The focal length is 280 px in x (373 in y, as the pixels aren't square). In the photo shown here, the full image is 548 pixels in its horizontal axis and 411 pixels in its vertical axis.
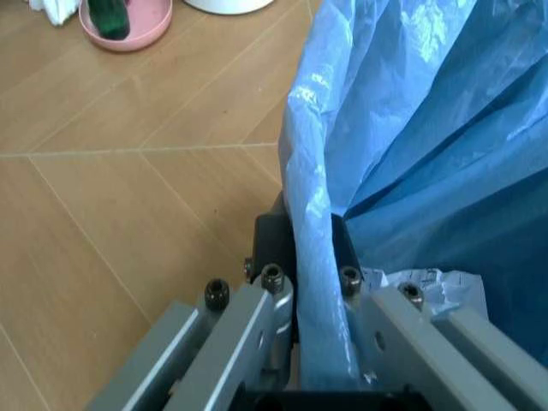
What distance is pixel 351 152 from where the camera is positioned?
6.74 inches

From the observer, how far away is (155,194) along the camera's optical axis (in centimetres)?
50.2

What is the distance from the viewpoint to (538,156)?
0.154m

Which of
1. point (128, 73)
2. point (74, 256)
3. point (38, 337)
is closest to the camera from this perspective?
point (38, 337)

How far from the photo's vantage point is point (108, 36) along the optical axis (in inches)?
24.65

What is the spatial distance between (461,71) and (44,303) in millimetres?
552

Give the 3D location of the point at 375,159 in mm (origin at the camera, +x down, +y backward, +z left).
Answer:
(-23, -176, -66)

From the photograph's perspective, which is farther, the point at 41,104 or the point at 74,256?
the point at 41,104

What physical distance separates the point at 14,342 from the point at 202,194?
31.4cm

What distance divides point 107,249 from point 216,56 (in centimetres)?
40.1

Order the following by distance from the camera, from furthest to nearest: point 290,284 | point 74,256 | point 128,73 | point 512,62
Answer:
point 128,73 → point 74,256 → point 512,62 → point 290,284

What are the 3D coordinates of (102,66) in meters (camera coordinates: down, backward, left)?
(-0.238, -0.611, 0.378)

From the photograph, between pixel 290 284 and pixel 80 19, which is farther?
pixel 80 19

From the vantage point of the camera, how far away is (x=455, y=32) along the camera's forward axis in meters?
0.143

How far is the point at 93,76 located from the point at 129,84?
0.264ft

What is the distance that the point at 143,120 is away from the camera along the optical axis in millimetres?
564

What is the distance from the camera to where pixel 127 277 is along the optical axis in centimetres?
44.2

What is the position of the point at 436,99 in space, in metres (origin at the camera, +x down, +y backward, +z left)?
(-0.050, -0.168, -0.101)

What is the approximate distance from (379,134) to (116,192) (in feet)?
1.577

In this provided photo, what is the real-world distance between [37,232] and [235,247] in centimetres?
33.1

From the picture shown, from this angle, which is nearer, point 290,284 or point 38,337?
point 290,284

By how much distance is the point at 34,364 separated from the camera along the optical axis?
386 millimetres

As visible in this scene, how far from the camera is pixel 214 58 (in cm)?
64.8
